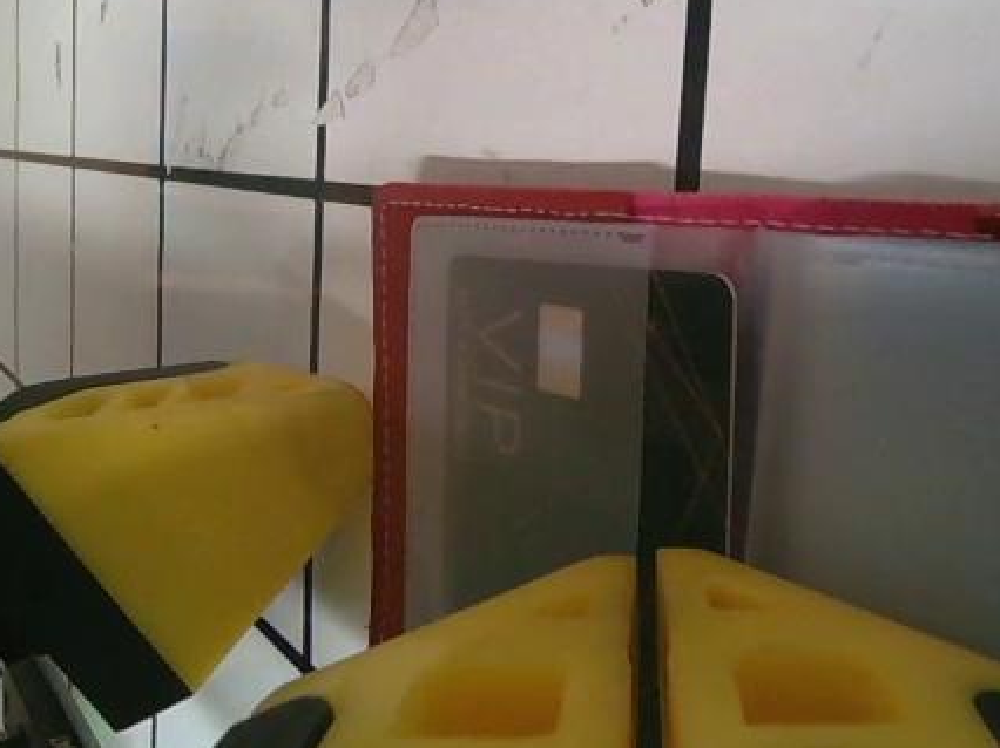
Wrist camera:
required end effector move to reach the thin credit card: 8 mm to the left, 10 mm up, 28 mm forward
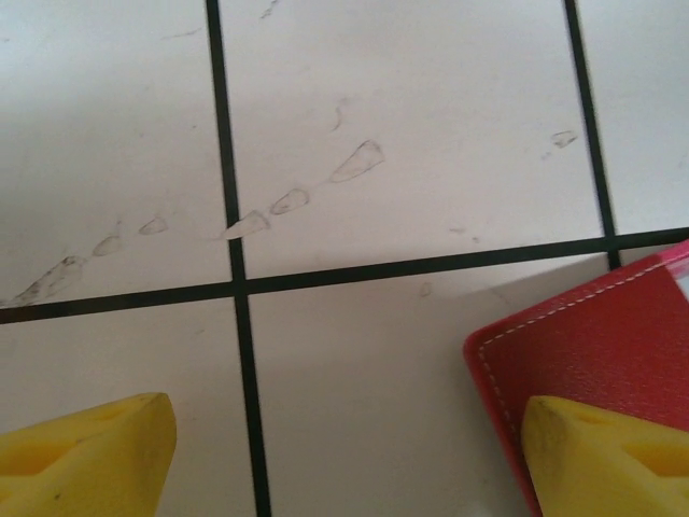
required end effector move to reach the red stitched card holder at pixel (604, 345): 61 mm to the right, 9 mm up, 13 mm forward
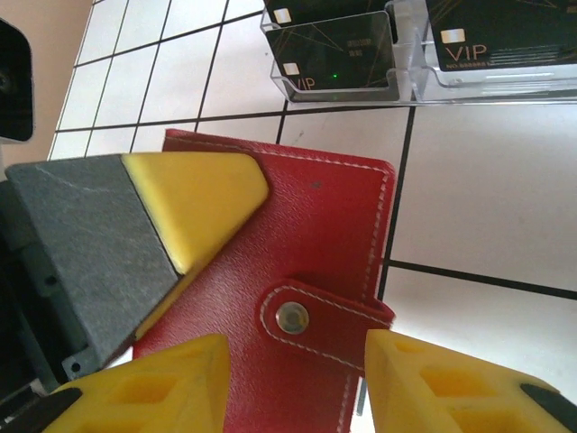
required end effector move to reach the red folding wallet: 4 mm to the right, 18 mm up, 23 mm forward
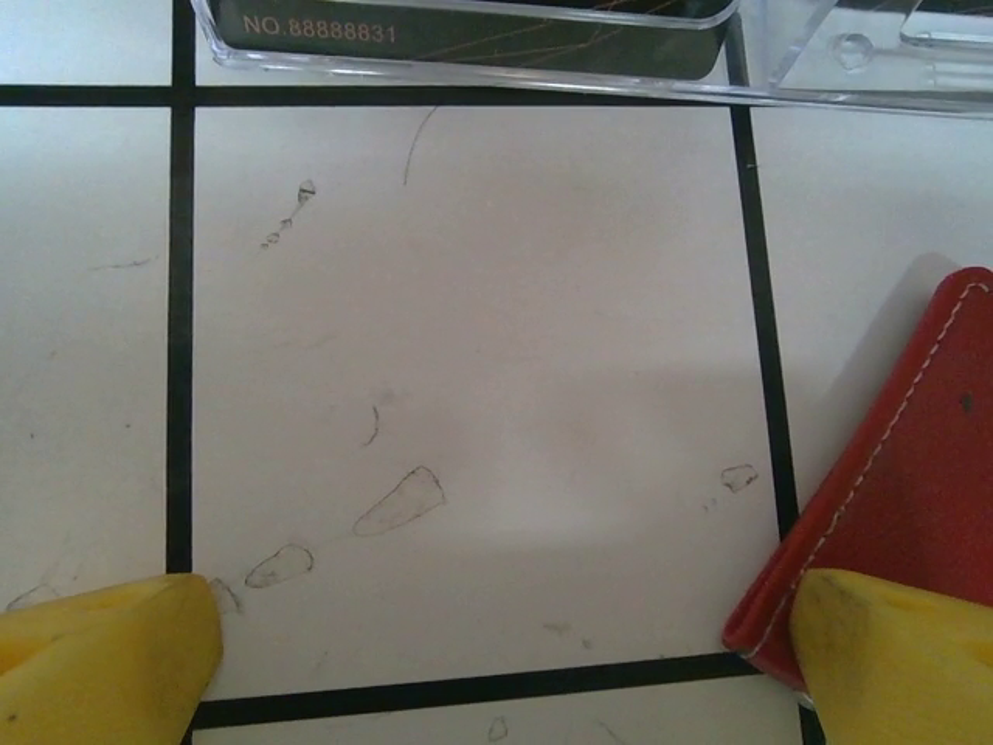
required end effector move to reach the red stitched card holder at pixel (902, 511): 65 mm to the right, 9 mm up, 10 mm forward
